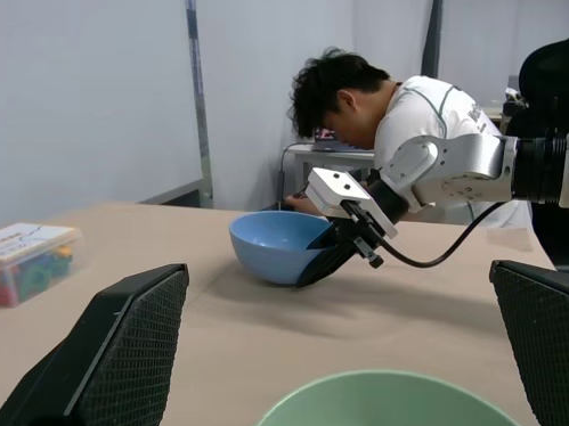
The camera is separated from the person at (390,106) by 0.980 m.
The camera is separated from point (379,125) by 0.983 m.
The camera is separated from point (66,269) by 0.584 m.
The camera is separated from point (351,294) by 0.483 m.
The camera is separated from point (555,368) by 0.074 m.
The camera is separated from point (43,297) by 0.517 m.
